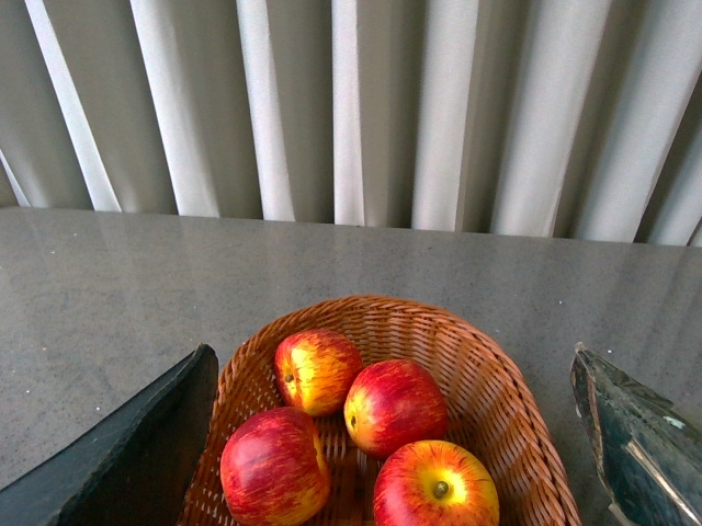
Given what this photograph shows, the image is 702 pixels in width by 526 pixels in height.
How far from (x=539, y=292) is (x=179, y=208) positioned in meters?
0.587

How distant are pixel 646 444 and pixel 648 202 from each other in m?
0.707

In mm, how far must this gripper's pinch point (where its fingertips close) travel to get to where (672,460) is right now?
55

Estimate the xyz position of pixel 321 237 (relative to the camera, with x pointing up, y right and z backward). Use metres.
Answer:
(0.050, -0.043, -0.681)

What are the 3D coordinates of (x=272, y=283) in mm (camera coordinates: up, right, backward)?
(-18, -101, -575)

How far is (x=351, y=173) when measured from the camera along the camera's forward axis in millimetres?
654

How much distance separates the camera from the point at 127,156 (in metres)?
0.714

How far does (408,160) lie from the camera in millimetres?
669

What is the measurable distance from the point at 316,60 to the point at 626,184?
47.1cm

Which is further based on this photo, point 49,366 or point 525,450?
point 49,366

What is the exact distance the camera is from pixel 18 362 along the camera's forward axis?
17.90 inches

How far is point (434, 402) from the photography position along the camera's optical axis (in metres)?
0.298

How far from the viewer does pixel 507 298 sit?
1.773 ft

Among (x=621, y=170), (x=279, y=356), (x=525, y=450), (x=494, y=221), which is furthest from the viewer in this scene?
(x=494, y=221)

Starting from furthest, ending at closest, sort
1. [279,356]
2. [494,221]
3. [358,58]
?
[494,221] > [358,58] > [279,356]

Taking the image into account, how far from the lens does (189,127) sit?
2.137 feet

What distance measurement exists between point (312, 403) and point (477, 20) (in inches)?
18.70

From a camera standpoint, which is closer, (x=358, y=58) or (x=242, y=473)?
(x=242, y=473)

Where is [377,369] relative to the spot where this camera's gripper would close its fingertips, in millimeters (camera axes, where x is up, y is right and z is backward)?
(-49, 11, -207)

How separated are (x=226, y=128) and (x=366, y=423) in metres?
0.553

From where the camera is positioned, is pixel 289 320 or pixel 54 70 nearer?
pixel 289 320

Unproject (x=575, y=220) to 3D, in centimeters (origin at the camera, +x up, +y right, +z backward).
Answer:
(7.7, 35.8, -69.0)

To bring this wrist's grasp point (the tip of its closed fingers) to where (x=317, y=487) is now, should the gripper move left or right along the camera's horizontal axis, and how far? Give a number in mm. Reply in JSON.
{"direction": "left", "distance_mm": 28}

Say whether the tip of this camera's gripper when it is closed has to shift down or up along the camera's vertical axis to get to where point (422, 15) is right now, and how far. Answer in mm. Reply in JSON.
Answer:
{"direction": "up", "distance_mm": 347}

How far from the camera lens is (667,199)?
0.641m

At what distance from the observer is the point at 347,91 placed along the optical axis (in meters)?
0.579

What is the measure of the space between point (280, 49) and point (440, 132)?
9.50 inches
